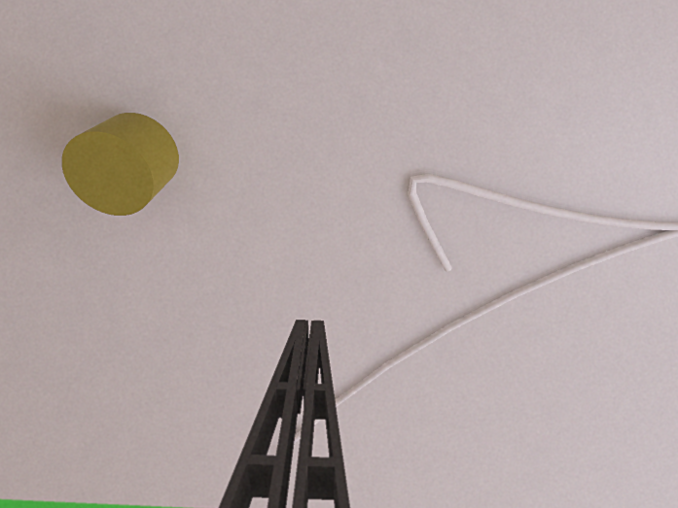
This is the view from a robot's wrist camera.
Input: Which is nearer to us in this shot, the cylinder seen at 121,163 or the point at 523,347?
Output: The cylinder seen at 121,163
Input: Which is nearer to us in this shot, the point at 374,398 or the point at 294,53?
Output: The point at 294,53
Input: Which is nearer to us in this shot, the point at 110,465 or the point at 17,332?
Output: The point at 17,332
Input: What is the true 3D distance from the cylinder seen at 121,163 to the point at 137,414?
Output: 18.9 centimeters
